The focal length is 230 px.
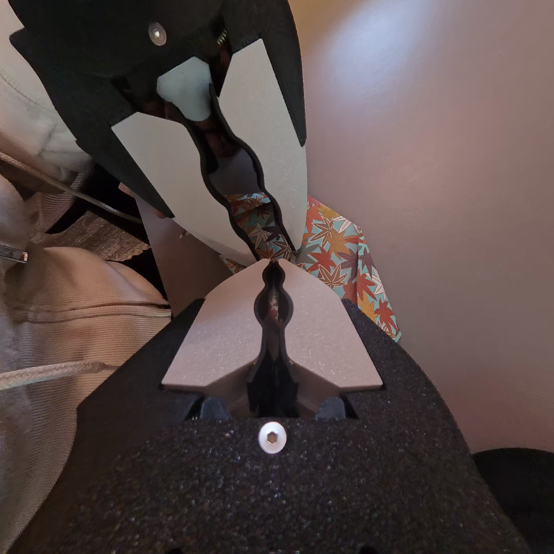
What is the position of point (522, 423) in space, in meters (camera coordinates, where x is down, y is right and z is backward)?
(0.061, 0.103, -0.097)

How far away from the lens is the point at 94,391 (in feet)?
0.42

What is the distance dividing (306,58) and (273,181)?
5.75 inches

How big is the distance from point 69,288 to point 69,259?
5.1 centimetres

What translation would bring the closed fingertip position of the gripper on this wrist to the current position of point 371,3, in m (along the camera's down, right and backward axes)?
(-0.196, 0.072, -0.029)

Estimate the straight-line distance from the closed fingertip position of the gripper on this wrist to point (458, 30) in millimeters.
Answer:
187

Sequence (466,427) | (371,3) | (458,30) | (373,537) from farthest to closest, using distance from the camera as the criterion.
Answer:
(371,3) > (458,30) > (466,427) > (373,537)

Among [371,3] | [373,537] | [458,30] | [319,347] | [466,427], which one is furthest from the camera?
[371,3]

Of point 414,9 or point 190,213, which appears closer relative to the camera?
point 190,213

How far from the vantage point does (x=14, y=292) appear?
0.524 ft

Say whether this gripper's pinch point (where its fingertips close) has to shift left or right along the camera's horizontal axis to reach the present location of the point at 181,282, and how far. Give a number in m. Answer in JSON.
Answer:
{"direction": "left", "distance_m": 0.068}

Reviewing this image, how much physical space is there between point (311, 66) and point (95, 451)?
0.809ft

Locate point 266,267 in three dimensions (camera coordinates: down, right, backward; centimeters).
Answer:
(-0.5, -0.5, -11.7)

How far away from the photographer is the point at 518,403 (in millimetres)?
99

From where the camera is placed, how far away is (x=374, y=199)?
140 mm

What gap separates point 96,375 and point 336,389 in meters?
0.19

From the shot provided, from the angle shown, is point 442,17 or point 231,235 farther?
point 442,17

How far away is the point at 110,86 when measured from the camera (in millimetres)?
86

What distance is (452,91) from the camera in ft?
0.46

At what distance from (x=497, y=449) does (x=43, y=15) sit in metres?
0.23

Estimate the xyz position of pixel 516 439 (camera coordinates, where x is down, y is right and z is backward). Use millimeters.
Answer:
(67, 99, -96)

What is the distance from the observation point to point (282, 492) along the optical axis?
43 millimetres

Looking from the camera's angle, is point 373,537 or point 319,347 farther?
point 319,347

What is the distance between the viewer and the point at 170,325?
8.2 cm

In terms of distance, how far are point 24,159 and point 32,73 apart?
103 mm

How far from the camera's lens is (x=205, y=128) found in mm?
141

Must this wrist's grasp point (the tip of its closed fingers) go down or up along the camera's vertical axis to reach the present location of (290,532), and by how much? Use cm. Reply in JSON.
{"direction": "down", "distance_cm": 5.1}
